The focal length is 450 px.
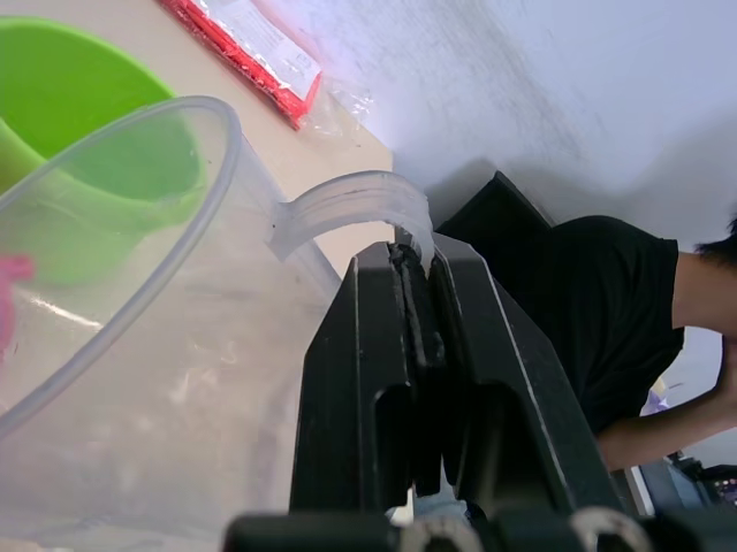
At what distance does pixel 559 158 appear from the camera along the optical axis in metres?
0.75

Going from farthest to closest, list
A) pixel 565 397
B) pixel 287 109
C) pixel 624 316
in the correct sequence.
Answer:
pixel 624 316, pixel 287 109, pixel 565 397

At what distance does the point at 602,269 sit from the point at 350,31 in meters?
0.50

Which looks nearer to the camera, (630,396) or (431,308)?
(431,308)

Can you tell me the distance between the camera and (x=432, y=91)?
65.8 centimetres

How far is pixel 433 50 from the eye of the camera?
615mm

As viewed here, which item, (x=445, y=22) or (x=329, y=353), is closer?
(x=329, y=353)

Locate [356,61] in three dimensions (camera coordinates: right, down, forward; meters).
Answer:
(-0.017, -0.291, 0.616)

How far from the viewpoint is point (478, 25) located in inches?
23.39

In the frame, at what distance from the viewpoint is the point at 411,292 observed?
70mm

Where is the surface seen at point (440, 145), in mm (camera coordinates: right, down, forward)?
(116, -208, 731)

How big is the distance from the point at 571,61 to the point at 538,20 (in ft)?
0.27

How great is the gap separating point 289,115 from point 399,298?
1.647 ft

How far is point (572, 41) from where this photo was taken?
610 millimetres

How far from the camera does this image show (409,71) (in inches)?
24.99

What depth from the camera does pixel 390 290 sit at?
2.64 inches

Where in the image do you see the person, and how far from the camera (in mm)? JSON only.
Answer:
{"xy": [628, 293], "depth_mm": 706}

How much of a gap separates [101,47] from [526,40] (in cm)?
56.1
